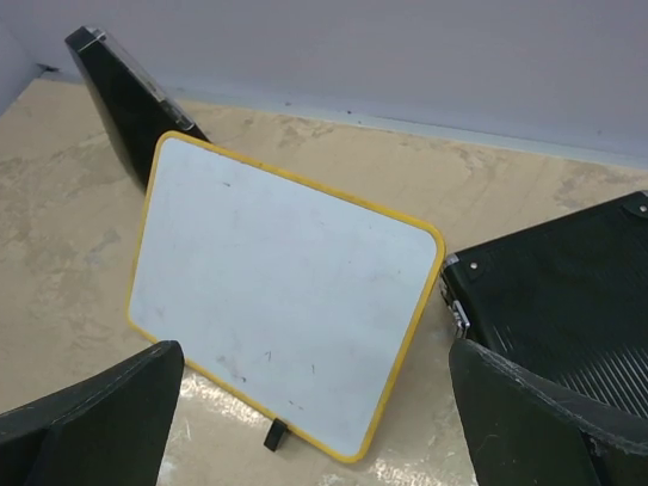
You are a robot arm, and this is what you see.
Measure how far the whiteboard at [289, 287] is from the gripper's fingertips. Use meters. About 0.254 metres
